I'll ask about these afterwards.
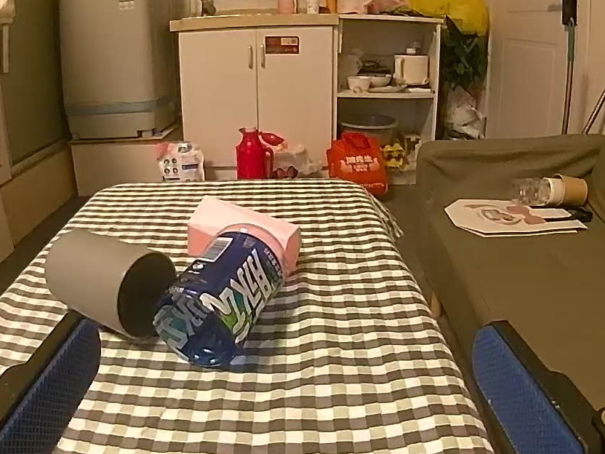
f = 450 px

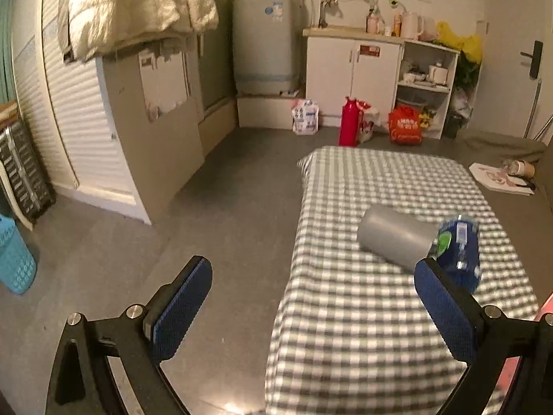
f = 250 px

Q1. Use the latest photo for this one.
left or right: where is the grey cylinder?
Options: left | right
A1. right

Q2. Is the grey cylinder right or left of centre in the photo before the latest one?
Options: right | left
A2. left

